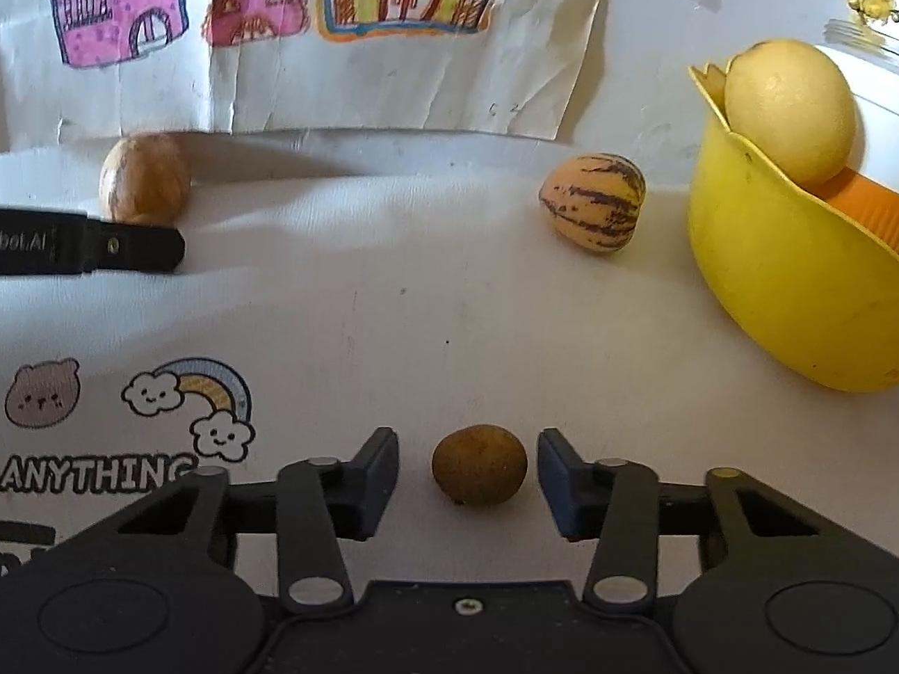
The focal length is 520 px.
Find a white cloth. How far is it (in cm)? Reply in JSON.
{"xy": [394, 324], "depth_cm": 20.7}
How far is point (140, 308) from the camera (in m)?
0.187
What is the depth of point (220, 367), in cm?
17.8
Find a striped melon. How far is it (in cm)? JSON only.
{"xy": [594, 213], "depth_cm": 23.1}
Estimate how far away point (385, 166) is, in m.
0.271
